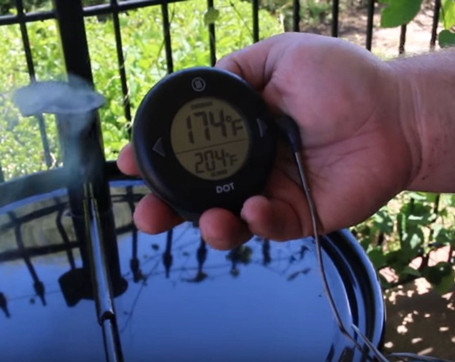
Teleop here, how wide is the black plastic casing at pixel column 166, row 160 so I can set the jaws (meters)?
0.07 m
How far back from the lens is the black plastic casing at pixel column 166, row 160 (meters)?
0.58 m
